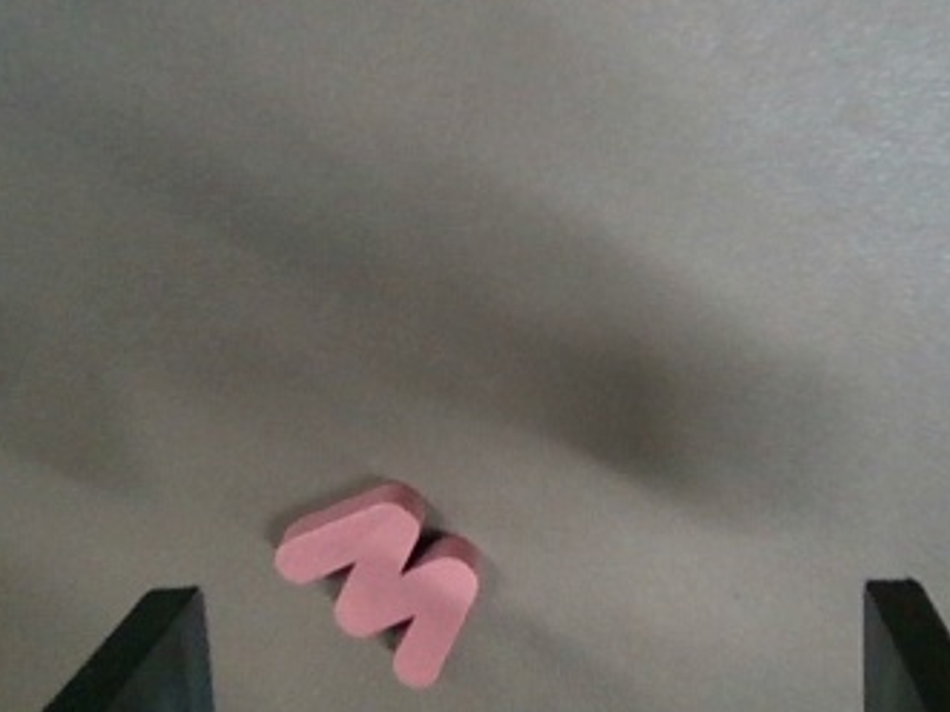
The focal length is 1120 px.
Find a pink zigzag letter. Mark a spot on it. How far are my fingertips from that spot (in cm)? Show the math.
Where the fingertips would meet: at (539, 598), depth: about 16.4 cm
Pink zigzag letter: at (365, 535), depth: about 18.8 cm
Ahead = object depth - fingertip depth = 18.8 - 16.4 = 2.4 cm
Right of the fingertips: about -3.1 cm
Down from the fingertips: about -0.2 cm
Distance = sqrt(ahead^2 + right^2 + down^2) = sqrt(2.4^2 + (-3.1)^2 + (-0.2)^2) = 3.9 cm
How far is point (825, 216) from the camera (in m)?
0.19
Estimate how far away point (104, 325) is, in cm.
18.9
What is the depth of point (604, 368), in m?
0.19
